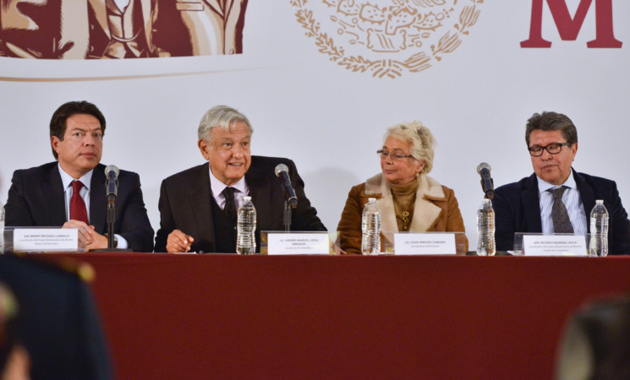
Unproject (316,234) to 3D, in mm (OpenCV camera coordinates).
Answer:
(6, 159, 5145)

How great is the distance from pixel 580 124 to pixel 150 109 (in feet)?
8.14

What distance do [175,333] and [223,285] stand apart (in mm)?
229

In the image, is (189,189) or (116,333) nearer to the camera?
(116,333)

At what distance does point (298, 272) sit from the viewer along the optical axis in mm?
4875

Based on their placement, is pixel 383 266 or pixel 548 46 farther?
pixel 548 46

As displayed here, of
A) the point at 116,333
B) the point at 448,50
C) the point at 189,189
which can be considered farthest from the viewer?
the point at 448,50

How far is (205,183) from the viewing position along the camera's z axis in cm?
700

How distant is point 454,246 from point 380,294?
41cm

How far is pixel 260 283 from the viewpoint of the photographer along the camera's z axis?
4.86 metres

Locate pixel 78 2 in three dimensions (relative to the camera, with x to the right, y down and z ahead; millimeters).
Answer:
(-1343, -1063, 8141)

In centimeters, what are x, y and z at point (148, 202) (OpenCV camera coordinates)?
(-96, 7, 825)

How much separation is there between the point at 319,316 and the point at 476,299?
1.75 ft

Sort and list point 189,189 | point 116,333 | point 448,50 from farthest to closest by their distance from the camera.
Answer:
1. point 448,50
2. point 189,189
3. point 116,333

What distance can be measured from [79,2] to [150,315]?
147 inches

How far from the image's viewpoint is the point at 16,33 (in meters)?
8.09

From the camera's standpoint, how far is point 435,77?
8258mm

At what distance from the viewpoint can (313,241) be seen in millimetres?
5117

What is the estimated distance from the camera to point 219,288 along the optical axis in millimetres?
4855

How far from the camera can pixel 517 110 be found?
8.28 meters

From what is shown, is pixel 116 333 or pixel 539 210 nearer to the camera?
pixel 116 333

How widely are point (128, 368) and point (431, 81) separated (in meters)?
3.91

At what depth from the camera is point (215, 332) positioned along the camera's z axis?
191 inches
